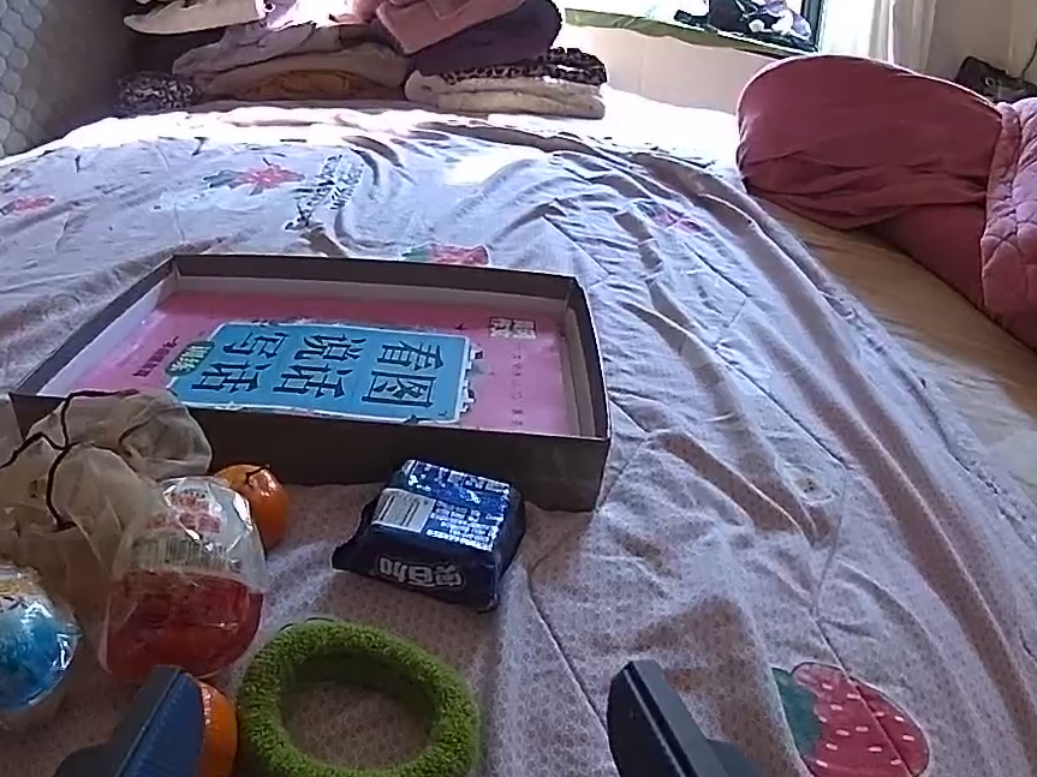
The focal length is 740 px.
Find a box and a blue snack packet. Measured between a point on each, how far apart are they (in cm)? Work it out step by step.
Box: at (554, 405), depth ~ 40.0 cm
Blue snack packet: at (441, 535), depth ~ 27.7 cm
Difference across the image ~ 9.2 cm
Depth difference = 40.0 - 27.7 = 12.3 cm
Straight-line distance = sqrt(difference across the image**2 + depth difference**2) = sqrt(9.2**2 + 12.3**2) = 15.4 cm
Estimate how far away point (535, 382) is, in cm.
42.1
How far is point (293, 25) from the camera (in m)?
1.25
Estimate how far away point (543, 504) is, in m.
0.34
